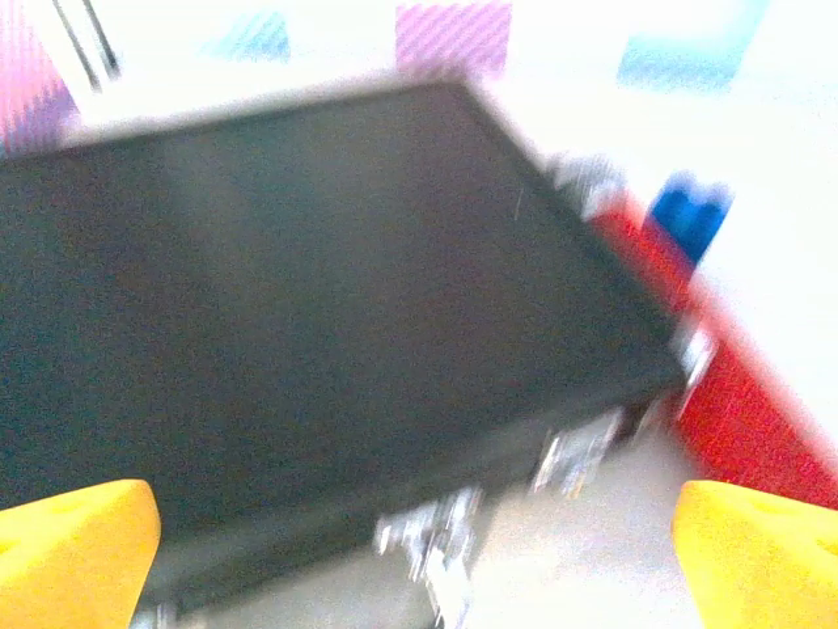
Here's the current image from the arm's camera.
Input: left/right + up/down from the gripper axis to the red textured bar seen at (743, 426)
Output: Right by 11.5 cm; down by 4.0 cm.
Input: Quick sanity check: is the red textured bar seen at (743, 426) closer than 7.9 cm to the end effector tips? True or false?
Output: False.
